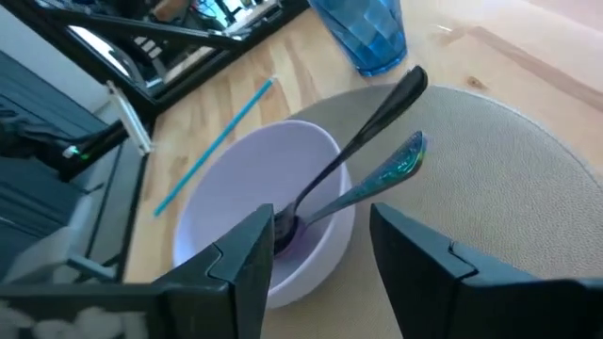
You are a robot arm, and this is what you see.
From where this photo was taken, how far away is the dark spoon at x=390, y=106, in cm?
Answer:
16.7
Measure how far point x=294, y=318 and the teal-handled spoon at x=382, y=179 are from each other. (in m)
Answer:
0.162
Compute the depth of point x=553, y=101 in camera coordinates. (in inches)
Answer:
9.1
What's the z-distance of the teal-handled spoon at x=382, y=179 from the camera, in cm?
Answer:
13.5
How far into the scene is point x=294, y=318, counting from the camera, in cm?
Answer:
24.2
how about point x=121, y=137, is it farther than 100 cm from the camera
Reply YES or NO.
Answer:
NO
